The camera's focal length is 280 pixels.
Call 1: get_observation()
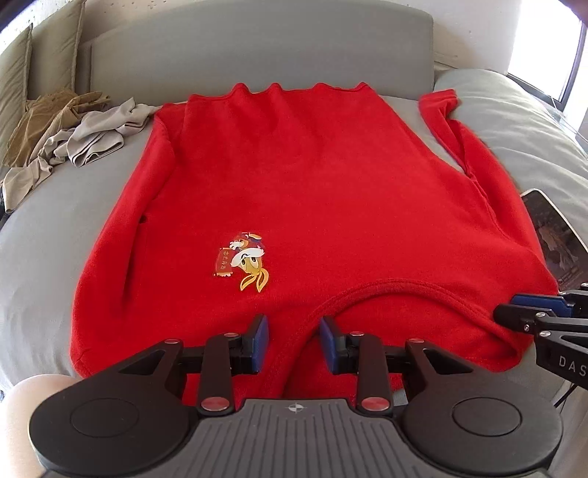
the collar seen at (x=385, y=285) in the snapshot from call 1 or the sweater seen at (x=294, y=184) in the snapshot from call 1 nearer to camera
collar
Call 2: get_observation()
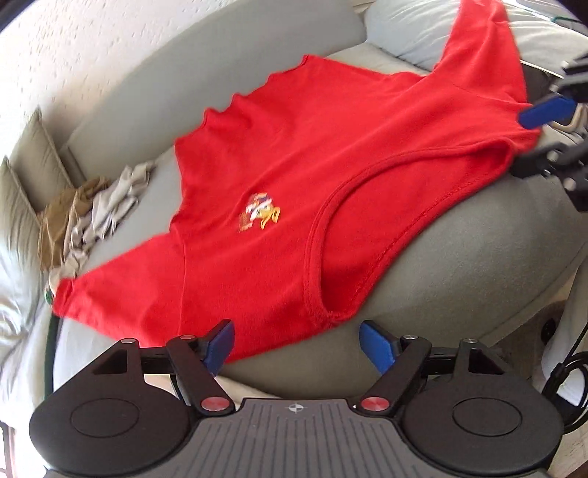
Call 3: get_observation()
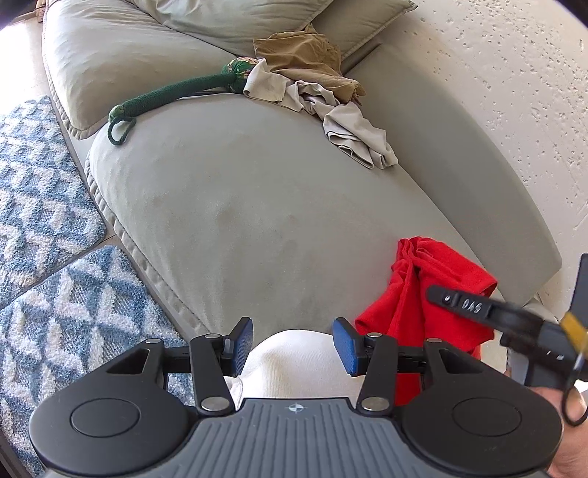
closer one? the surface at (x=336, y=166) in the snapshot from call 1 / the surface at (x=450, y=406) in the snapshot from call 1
surface at (x=450, y=406) in the snapshot from call 1
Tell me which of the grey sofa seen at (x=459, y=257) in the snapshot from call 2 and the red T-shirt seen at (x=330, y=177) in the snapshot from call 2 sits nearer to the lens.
grey sofa
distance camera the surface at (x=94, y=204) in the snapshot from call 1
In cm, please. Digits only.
26.6
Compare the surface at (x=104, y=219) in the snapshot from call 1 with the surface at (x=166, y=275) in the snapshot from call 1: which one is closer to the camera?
surface at (x=166, y=275) in the snapshot from call 1
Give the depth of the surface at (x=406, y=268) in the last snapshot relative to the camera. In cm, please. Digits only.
30.8
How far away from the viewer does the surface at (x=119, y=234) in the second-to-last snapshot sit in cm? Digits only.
41.6
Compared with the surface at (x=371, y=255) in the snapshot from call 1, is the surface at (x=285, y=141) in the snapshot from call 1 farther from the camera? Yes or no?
yes
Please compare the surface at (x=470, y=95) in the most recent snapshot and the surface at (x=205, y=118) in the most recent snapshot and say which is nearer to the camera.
surface at (x=205, y=118) in the most recent snapshot
